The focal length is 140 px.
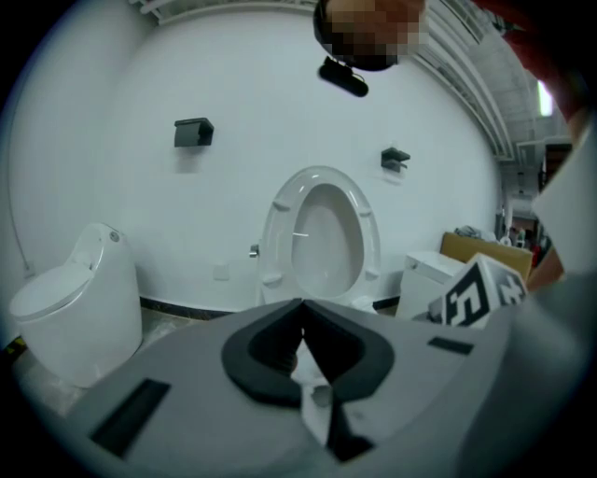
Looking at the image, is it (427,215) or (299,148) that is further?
(427,215)

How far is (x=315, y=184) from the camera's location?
37.9 centimetres

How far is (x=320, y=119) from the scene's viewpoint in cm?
61.9

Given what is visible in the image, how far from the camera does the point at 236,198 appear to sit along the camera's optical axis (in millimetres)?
645

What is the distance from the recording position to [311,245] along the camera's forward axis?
1.374 ft

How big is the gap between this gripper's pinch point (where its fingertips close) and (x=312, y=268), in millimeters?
308

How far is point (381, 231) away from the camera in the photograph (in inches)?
32.45

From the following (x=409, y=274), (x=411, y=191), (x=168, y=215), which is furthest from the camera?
(x=411, y=191)

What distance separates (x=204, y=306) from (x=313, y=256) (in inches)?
31.20

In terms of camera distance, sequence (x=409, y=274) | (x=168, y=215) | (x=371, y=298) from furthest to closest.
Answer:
(x=409, y=274) > (x=168, y=215) > (x=371, y=298)

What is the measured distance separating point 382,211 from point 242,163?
0.85 meters

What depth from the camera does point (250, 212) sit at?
2.201ft

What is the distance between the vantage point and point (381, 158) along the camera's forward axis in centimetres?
72.1

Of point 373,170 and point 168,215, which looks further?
point 373,170

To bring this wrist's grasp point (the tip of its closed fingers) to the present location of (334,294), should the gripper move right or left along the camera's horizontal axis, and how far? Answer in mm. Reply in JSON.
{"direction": "right", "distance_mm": 98}

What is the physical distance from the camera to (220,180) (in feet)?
2.02

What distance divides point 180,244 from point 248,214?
0.43m

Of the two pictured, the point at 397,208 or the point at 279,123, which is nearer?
the point at 279,123

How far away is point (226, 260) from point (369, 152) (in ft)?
3.34

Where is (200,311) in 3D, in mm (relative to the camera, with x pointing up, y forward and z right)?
(-472, 726, -619)

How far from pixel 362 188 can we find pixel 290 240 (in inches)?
24.67

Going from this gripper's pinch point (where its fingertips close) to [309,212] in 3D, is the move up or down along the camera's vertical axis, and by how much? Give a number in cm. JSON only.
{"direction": "up", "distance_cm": 12.8}

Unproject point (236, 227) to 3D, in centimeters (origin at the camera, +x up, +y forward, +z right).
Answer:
(5.0, 67.4, -30.8)

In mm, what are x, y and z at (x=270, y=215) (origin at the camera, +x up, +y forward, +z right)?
(57, 353, -68)

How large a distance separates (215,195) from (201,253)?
1.042 ft

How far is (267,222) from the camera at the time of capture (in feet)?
1.15

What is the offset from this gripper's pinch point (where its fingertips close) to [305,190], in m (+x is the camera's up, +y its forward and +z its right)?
(0.180, 0.261, 0.013)
